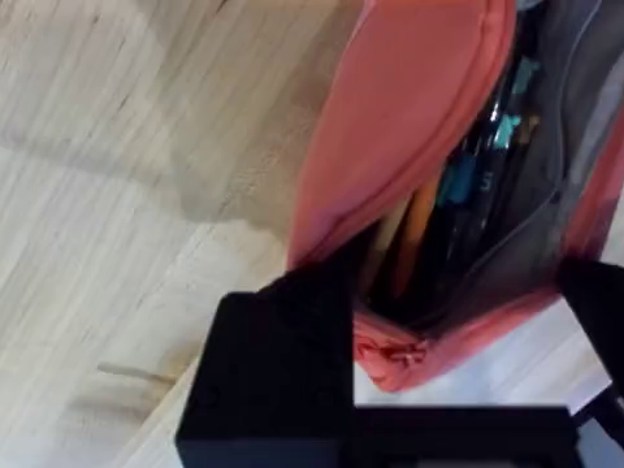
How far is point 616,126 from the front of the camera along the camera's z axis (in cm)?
16.4

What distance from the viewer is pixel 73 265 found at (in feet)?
0.789

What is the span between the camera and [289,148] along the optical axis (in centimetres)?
22.9

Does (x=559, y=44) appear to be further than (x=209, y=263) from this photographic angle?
No

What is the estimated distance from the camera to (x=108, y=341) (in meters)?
0.270

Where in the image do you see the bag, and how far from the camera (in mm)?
[417,143], 162 mm

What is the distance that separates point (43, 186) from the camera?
0.216 meters

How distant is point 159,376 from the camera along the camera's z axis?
0.958ft

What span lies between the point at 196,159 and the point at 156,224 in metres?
0.040

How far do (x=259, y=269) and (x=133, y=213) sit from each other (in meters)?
0.071

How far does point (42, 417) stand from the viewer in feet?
0.952

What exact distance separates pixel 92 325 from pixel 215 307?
0.063m

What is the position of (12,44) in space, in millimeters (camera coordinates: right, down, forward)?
(-110, -70, 185)

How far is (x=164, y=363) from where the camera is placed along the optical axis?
0.288 metres

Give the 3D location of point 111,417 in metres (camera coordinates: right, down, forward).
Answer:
(-0.124, 0.114, 0.302)

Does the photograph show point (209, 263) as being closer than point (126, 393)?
Yes

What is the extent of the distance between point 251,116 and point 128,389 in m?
0.184

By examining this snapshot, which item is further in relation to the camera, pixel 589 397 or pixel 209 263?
pixel 589 397
